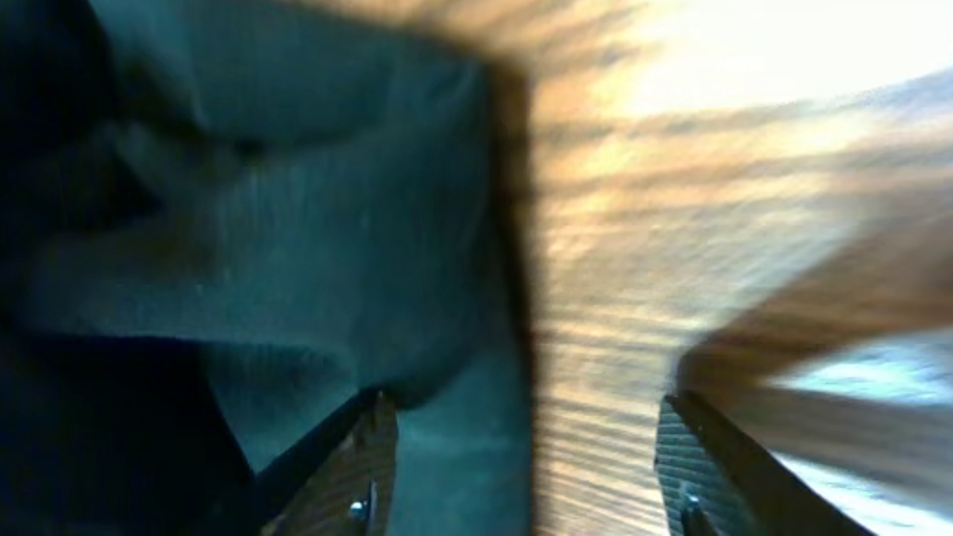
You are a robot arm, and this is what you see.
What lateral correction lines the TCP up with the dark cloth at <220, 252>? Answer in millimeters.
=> 57 millimeters to the left or so.
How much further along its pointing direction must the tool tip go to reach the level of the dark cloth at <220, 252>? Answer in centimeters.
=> Something like 3 centimeters.
